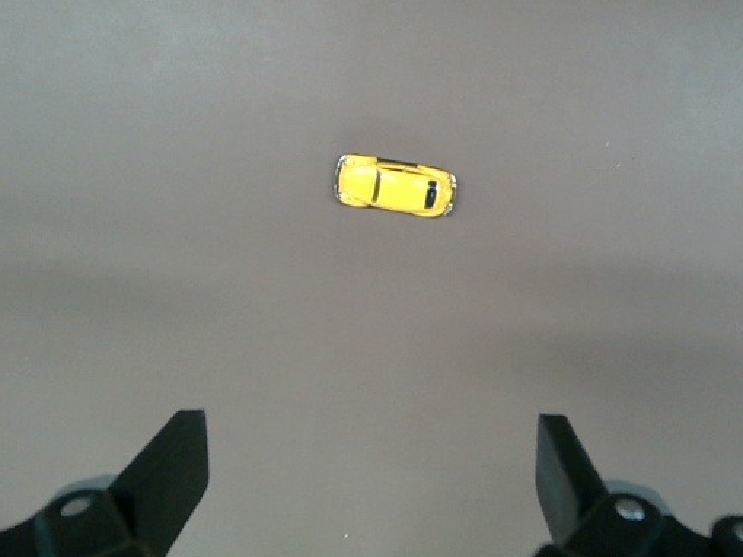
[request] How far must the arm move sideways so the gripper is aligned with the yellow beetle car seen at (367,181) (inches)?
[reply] left 1.1
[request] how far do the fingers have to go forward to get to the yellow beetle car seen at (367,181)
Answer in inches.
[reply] 13.9
